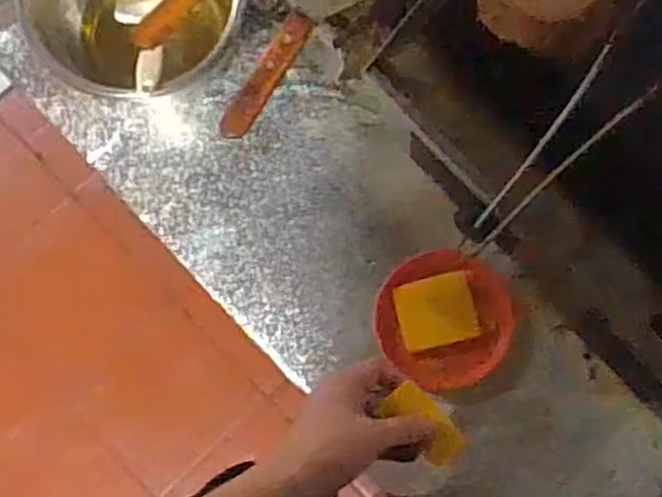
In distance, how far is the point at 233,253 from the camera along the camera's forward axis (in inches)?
33.52

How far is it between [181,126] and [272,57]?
21.4 cm

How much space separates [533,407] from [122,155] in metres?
0.532

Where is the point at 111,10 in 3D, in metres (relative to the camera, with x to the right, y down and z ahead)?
(-0.232, -0.255, 0.895)

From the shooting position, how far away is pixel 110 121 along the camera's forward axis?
2.933ft

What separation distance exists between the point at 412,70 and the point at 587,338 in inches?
12.74

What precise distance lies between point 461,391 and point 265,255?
0.854ft

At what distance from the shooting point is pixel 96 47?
905 millimetres

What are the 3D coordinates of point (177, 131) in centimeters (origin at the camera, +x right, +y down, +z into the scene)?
(-16.4, -12.6, 88.5)

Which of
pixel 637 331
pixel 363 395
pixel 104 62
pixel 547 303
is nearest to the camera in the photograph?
pixel 363 395

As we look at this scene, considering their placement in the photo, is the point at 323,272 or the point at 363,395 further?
the point at 323,272

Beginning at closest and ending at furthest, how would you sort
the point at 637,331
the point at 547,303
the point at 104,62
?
1. the point at 637,331
2. the point at 547,303
3. the point at 104,62

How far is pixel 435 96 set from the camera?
720 mm

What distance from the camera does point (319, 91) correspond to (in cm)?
87.9

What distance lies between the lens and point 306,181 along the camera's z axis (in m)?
0.861

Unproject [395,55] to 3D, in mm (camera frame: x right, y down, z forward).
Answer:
(63, -180, 733)

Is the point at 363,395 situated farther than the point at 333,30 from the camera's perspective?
No

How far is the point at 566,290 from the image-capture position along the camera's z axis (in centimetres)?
78.2

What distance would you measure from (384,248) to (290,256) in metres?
0.104

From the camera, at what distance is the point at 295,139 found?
870 mm

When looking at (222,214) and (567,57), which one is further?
(222,214)

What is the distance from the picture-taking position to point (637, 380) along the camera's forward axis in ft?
2.316

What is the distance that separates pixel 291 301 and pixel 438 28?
322 mm
